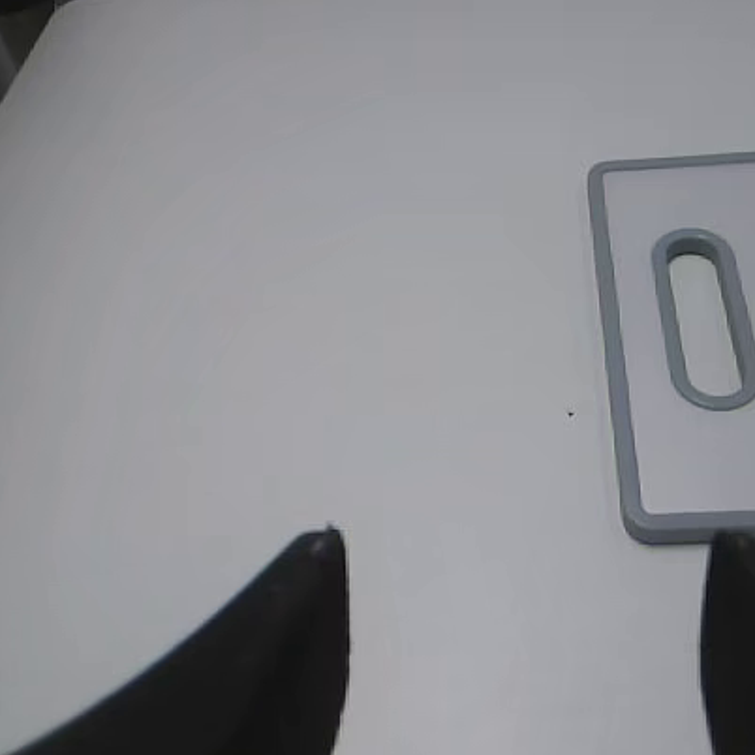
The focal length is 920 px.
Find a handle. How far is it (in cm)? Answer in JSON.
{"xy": [684, 243], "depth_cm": 46.6}
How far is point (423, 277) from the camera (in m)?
0.470
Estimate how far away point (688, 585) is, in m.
0.358
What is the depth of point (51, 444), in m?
0.419
